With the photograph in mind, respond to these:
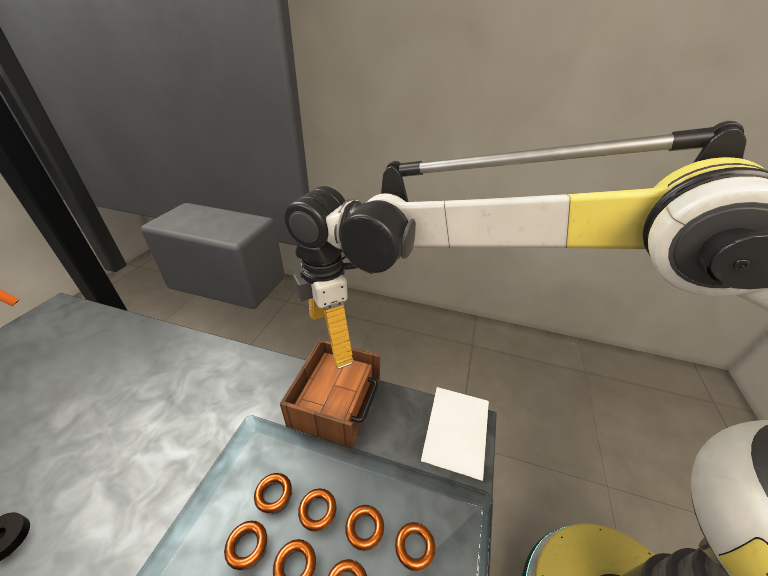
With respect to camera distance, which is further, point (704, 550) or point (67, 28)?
point (67, 28)

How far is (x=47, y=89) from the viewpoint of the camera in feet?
3.91

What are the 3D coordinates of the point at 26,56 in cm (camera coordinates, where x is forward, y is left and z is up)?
(113.6, 119.8, 77.6)

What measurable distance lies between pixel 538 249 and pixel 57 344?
191.0 cm

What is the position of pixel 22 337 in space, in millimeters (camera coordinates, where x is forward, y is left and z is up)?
(889, 947, -130)

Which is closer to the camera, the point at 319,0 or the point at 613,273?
the point at 319,0

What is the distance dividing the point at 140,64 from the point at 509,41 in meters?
1.29

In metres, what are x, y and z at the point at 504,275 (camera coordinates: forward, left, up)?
(1.923, -0.683, 0.071)

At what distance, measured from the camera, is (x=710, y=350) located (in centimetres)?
182.2

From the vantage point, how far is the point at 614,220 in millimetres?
352

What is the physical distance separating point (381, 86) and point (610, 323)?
1738 millimetres

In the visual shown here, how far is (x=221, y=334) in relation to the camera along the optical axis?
77.61 inches

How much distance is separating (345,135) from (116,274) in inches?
76.47

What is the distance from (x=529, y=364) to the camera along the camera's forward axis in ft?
6.11

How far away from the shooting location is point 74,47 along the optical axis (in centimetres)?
106.4

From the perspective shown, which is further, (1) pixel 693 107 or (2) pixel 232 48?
(1) pixel 693 107

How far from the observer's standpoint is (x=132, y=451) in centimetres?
66.6

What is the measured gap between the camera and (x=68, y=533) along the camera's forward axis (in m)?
0.56

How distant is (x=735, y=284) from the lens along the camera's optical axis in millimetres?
270

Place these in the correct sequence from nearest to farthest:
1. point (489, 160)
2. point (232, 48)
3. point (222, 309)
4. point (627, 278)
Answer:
point (489, 160) → point (232, 48) → point (627, 278) → point (222, 309)

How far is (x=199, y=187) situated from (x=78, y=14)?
1.797ft

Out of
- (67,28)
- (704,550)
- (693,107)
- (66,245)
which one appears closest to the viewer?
(704,550)

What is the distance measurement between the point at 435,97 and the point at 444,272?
36.54 inches
